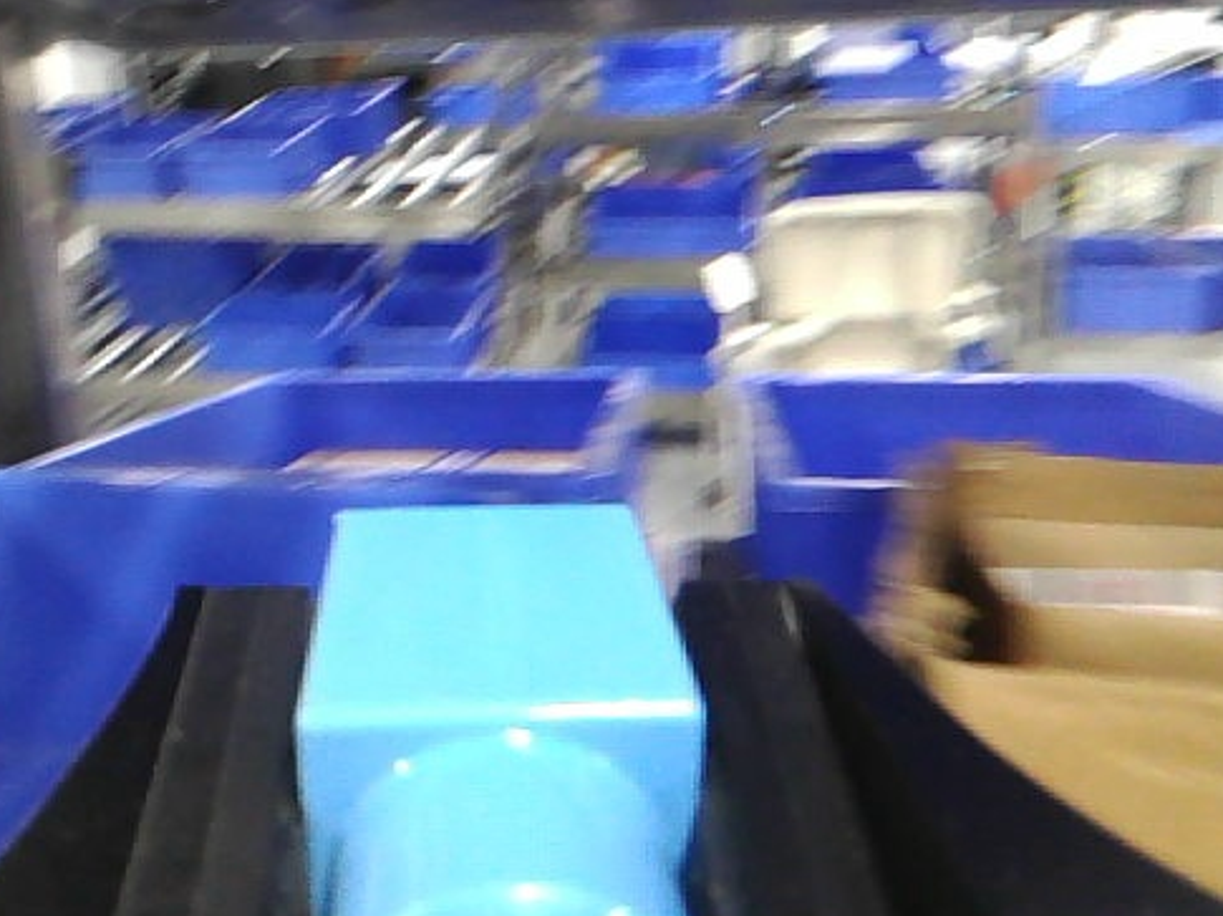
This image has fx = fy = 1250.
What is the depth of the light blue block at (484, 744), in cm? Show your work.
Physical span ≈ 2.8 cm
Edges: (298, 744), (699, 744)
Apparent span = 699 - 298 = 401 px
Depth = focal length · physical span / apparent span = 1250 · 2.8 / 401 = 8.7 cm
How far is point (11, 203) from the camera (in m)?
0.882
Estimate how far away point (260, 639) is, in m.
0.100
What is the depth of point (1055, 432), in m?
0.984
